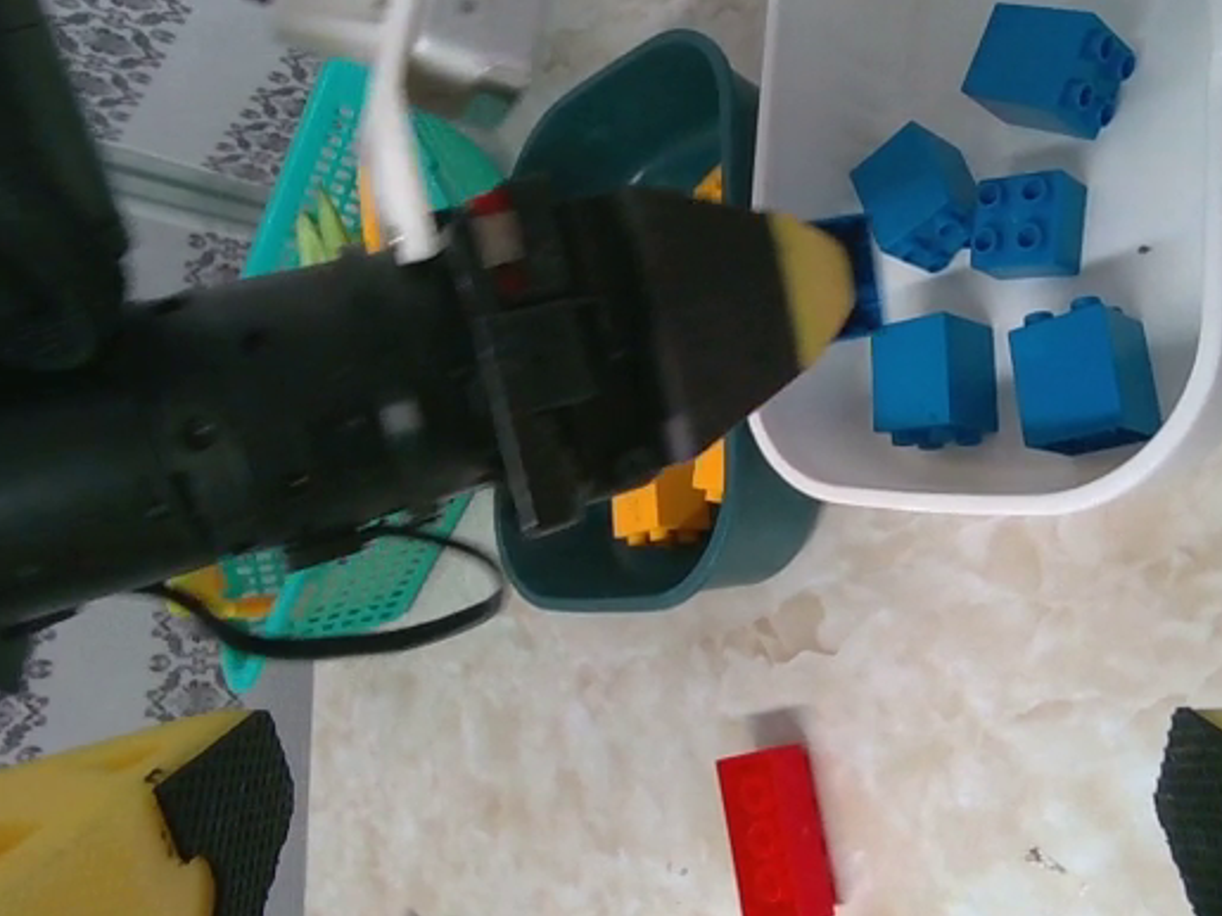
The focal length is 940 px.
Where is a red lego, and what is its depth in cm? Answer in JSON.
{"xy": [777, 841], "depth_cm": 35.3}
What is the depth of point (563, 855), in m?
0.482
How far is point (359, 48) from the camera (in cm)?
18.8
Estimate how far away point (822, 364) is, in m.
0.358
